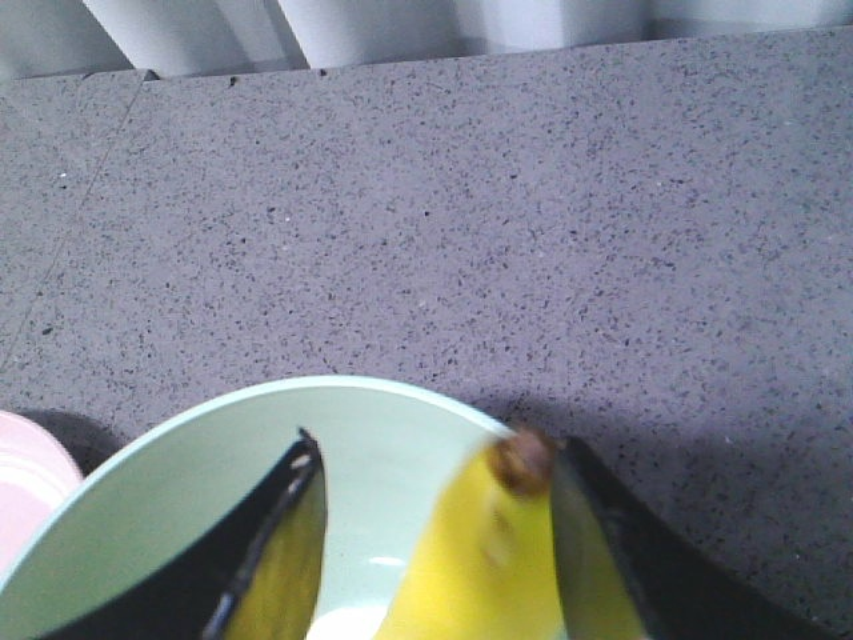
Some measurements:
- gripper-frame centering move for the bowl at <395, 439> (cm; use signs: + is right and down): -1.1, 4.0
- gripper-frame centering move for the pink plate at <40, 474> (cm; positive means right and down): -17.2, 10.2
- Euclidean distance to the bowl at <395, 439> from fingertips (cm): 8.9
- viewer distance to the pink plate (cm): 29.3
